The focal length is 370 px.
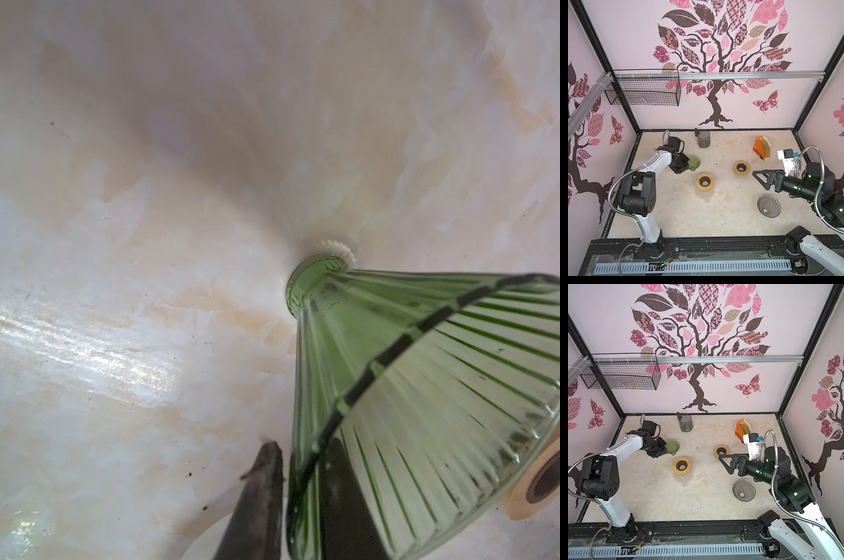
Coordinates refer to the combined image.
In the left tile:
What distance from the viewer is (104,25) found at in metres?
0.10

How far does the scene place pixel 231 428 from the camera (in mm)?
178

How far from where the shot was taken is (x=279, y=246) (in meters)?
0.14

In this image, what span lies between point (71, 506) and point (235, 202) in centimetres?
13.6

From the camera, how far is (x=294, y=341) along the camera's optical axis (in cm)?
16.9

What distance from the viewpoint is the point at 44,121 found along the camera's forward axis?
100mm

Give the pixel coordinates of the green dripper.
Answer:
[450,398]

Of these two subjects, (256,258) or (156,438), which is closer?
(256,258)

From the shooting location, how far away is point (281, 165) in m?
0.13

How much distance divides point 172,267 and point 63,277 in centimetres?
3.3

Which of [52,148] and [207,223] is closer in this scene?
[52,148]

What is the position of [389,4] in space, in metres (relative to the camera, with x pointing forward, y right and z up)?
(0.118, 0.037, 0.088)

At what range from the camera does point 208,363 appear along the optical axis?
156 millimetres

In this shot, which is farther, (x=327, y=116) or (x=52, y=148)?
(x=327, y=116)

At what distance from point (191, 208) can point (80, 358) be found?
0.205 ft

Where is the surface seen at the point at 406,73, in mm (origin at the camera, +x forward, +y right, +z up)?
(132, 47, 72)

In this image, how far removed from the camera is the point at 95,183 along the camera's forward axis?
0.11 m

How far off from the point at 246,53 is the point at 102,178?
0.183ft
